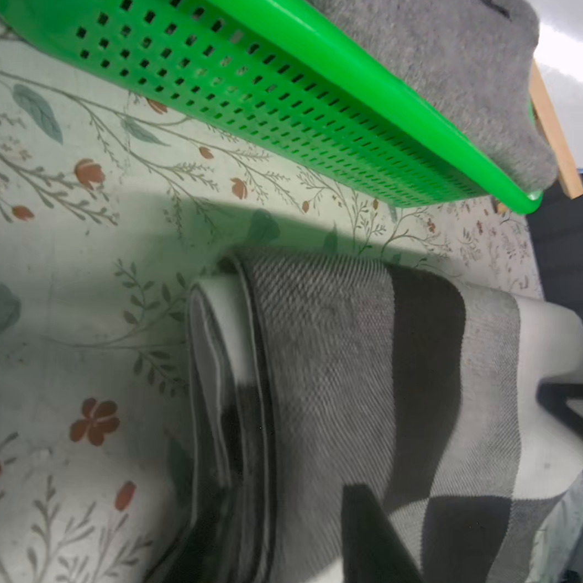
In this image, the basket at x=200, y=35 sits on the gripper's left.
The basket lies ahead of the gripper tips, along the gripper axis, by 0.088 metres.
In the wrist camera image, pointing straight at the basket requires the gripper to move up.
